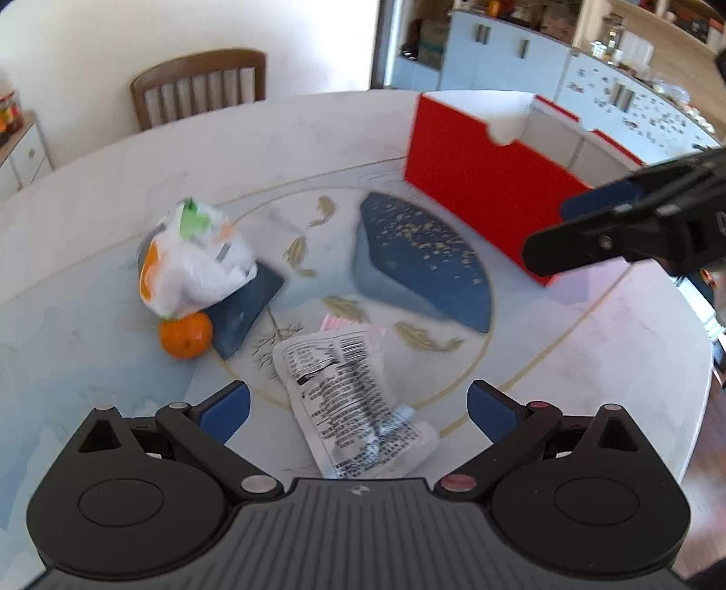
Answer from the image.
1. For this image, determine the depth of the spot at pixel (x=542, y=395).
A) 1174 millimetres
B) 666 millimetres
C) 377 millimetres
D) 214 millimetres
D
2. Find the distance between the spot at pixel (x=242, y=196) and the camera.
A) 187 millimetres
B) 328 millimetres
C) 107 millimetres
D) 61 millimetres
B
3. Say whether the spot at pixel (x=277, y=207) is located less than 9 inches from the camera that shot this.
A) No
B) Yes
A
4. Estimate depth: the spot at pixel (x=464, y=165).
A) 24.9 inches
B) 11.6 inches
B
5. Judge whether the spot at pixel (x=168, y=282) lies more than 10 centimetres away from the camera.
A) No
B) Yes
B
